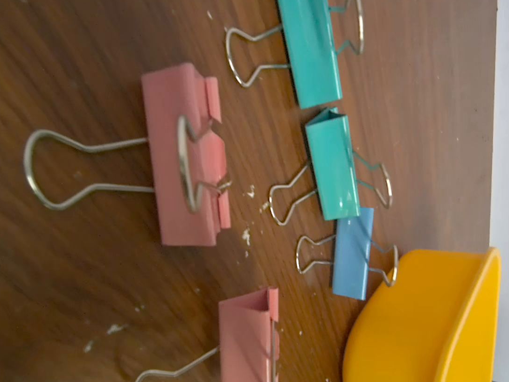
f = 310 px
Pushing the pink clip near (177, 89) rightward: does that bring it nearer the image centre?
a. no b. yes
b.
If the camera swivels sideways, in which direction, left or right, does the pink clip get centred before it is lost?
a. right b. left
b.
